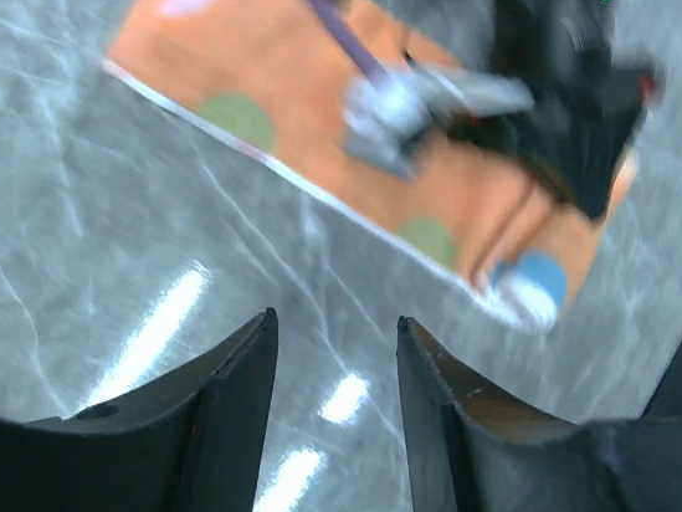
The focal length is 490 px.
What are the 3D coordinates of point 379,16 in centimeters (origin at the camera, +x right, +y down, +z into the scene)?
(2.5, -15.1, 31.0)

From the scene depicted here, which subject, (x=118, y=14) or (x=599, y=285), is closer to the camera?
(x=118, y=14)

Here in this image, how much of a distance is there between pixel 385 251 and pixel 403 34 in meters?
0.142

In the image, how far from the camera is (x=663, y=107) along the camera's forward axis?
35.3 centimetres

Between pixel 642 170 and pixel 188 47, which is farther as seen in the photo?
pixel 642 170

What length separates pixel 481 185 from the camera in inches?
11.99

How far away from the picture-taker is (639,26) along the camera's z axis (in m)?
0.354

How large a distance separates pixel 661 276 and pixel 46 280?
399 mm

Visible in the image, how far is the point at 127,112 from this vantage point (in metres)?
0.284

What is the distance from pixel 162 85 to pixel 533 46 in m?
0.203

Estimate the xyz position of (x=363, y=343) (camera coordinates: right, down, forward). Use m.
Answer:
(0.014, 0.054, 0.298)

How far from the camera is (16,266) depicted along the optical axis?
26.6cm

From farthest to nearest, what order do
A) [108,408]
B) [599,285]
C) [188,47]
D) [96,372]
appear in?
[599,285]
[188,47]
[96,372]
[108,408]

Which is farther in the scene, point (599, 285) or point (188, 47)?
point (599, 285)

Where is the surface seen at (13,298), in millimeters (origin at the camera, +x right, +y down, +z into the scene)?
(-177, 23, 265)

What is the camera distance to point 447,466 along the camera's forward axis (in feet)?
0.227

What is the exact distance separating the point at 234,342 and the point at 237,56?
0.230m

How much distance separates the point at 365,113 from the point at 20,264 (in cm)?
20.3

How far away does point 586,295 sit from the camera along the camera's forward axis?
0.329 m

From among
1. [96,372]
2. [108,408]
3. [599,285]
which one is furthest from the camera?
[599,285]

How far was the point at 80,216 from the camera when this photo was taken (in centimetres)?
27.4

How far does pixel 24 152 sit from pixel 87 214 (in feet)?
0.155

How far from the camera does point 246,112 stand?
0.296m
